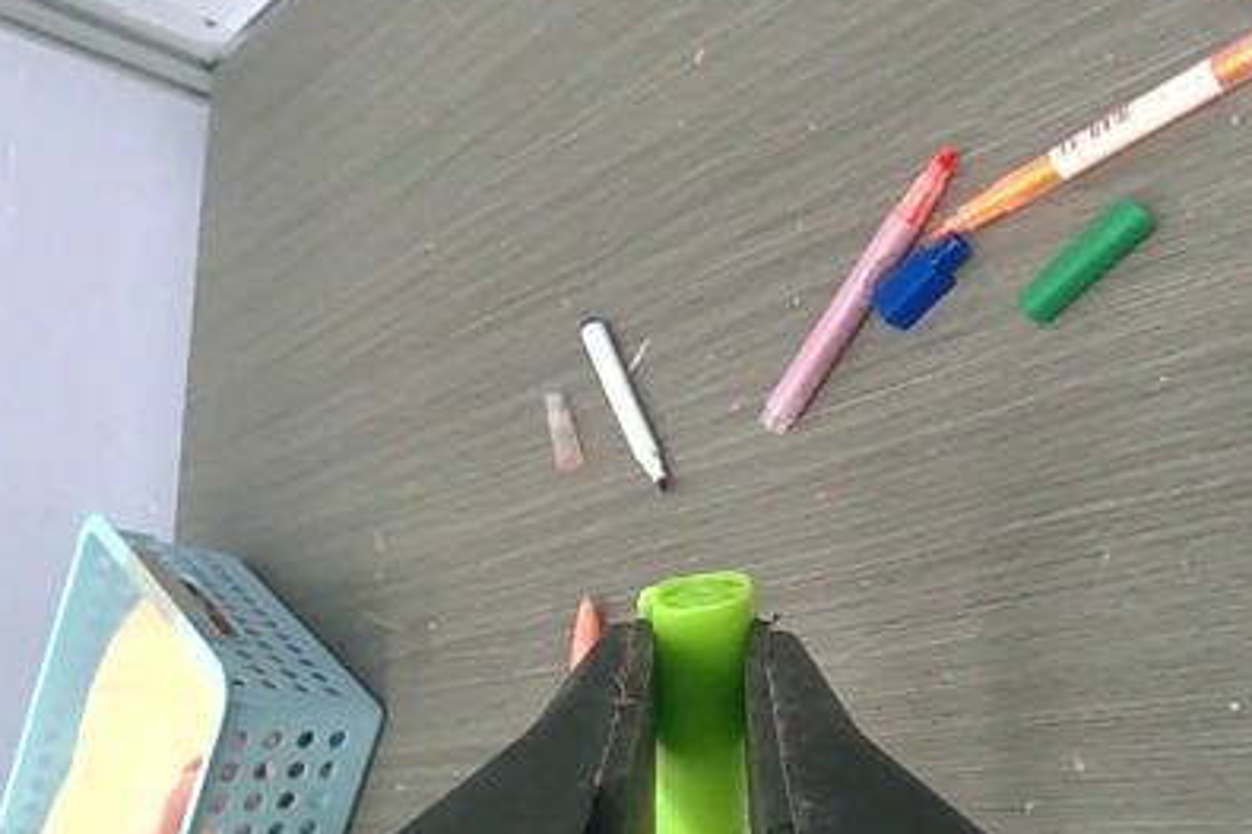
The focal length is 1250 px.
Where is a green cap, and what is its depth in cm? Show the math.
Position in the image: (1126, 223)
Endpoints: (1028, 315), (1144, 207)
Span in pixels = √((1144 - 1028)² + (315 - 207)²) = 158 px
True span ≈ 4.2 cm
Depth = focal length · true span / span in pixels = 1250 · 4.2 / 158 = 33.2 cm
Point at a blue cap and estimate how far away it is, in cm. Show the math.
Position in the image: (914, 286)
Endpoints: (884, 316), (963, 237)
Span in pixels = √((963 - 884)² + (316 - 237)²) = 112 px
True span ≈ 3.3 cm
Depth = focal length · true span / span in pixels = 1250 · 3.3 / 112 = 36.8 cm
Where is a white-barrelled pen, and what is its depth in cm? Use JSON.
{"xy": [597, 340], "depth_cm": 48.9}
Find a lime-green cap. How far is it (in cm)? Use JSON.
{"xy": [698, 613], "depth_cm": 13.8}
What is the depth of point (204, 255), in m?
0.814
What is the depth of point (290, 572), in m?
0.656
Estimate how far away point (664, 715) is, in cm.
14.4
